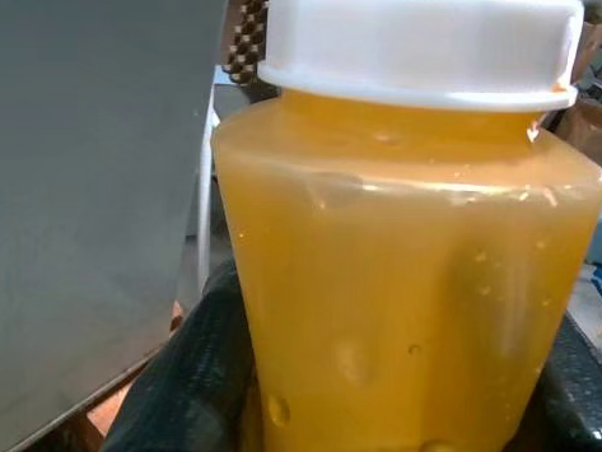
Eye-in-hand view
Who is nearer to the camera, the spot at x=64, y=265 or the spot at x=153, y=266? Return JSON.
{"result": "spot at x=64, y=265"}

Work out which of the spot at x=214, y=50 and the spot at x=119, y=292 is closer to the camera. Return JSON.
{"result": "spot at x=214, y=50"}

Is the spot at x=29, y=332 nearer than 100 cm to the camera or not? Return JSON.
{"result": true}

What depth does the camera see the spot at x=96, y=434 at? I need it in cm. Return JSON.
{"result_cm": 63.7}

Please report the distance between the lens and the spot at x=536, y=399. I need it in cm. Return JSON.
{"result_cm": 5.9}

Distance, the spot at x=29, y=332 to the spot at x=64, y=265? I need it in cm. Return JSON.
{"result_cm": 7.6}

